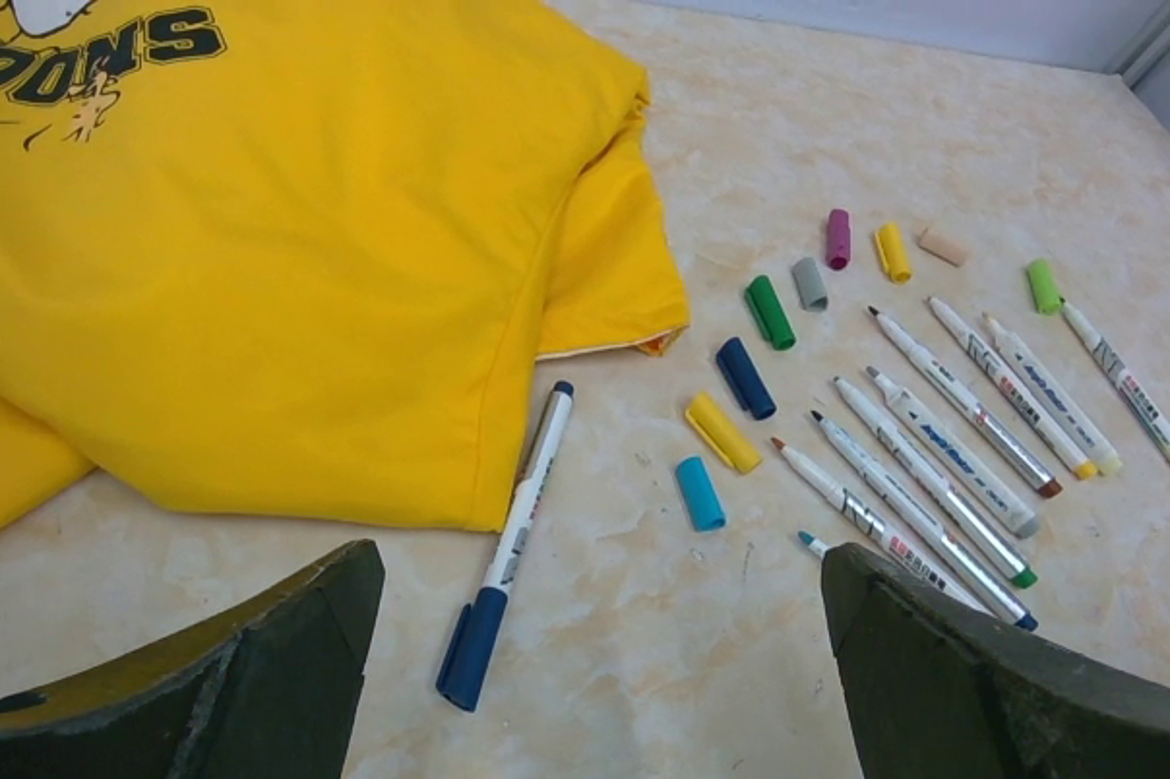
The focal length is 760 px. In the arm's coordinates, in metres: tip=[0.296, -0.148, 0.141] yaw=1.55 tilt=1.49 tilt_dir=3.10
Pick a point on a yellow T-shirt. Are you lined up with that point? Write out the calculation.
Yellow T-shirt: pixel (285, 237)
Where the gripper would land, going straight down: (501, 737)
Error right in the picture ~ -0.098 m
Error up in the picture ~ 0.144 m
Picture right, in the arm's axes = (cos(yaw), sin(yaw)) = (cos(1.55), sin(1.55)) = (0.021, 1.000)
Picture up, in the arm's axes = (-sin(yaw), cos(yaw)) = (-1.000, 0.021)
Move = error right * picture right + error up * picture up = -0.098 * (0.021, 1.000) + 0.144 * (-1.000, 0.021) = (-0.146, -0.095) m
New position = tip + move = (0.296, -0.148) + (-0.146, -0.095) = (0.150, -0.243) m
Length of the move = sqrt((-0.146)**2 + (-0.095)**2) = 0.174 m
Lined up (within 0.02 m)? 0.174 >= 0.02, so no
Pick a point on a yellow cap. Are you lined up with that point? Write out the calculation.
Yellow cap: pixel (708, 417)
Where the gripper would land, going straight down: (501, 737)
Error right in the picture ~ 0.077 m
Error up in the picture ~ 0.140 m
Picture right, in the arm's axes = (cos(yaw), sin(yaw)) = (cos(1.55), sin(1.55)) = (0.021, 1.000)
Picture up, in the arm's axes = (-sin(yaw), cos(yaw)) = (-1.000, 0.021)
Move = error right * picture right + error up * picture up = 0.077 * (0.021, 1.000) + 0.140 * (-1.000, 0.021) = (-0.138, 0.080) m
New position = tip + move = (0.296, -0.148) + (-0.138, 0.080) = (0.158, -0.068) m
Length of the move = sqrt((-0.138)**2 + 0.080**2) = 0.160 m
Lined up (within 0.02 m)? 0.160 >= 0.02, so no
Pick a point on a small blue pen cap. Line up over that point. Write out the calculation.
Small blue pen cap: pixel (740, 376)
Where the gripper would land, going straight down: (501, 737)
Error right in the picture ~ 0.096 m
Error up in the picture ~ 0.168 m
Picture right, in the arm's axes = (cos(yaw), sin(yaw)) = (cos(1.55), sin(1.55)) = (0.021, 1.000)
Picture up, in the arm's axes = (-sin(yaw), cos(yaw)) = (-1.000, 0.021)
Move = error right * picture right + error up * picture up = 0.096 * (0.021, 1.000) + 0.168 * (-1.000, 0.021) = (-0.166, 0.100) m
New position = tip + move = (0.296, -0.148) + (-0.166, 0.100) = (0.130, -0.048) m
Length of the move = sqrt((-0.166)**2 + 0.100**2) = 0.194 m
Lined up to begin with (within 0.02 m)? 0.194 >= 0.02, so no
